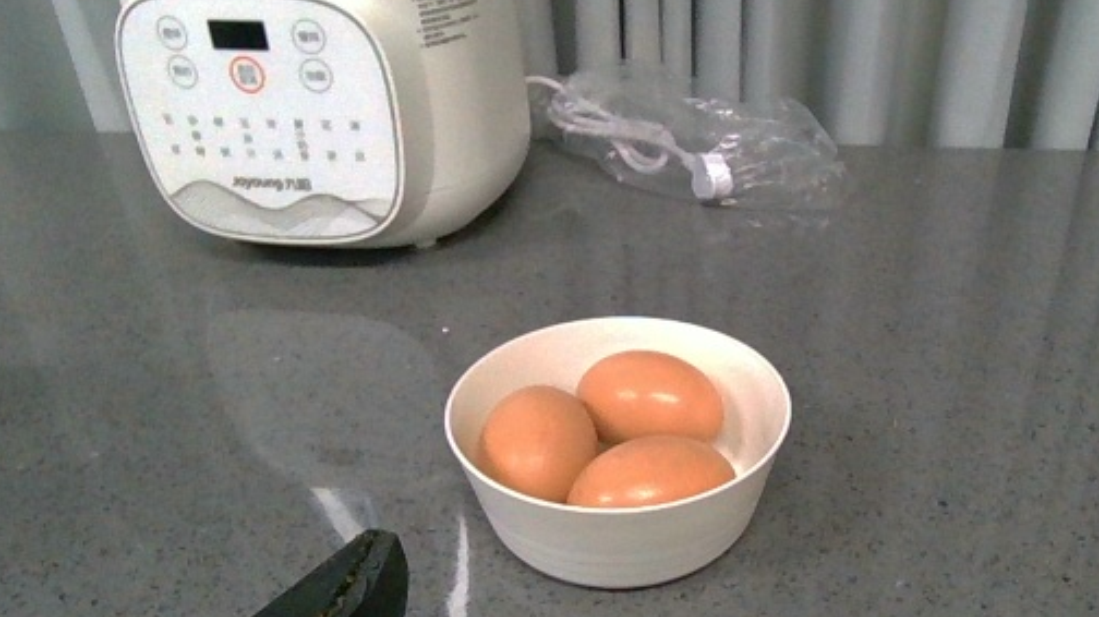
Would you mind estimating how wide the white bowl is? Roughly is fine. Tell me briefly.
Maybe 11 centimeters.
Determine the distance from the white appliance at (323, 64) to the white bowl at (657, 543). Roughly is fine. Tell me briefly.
Just about 31 centimeters.
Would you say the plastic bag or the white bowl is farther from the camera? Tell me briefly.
The plastic bag is farther.
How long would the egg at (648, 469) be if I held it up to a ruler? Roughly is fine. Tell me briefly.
My estimate is 5 centimeters.
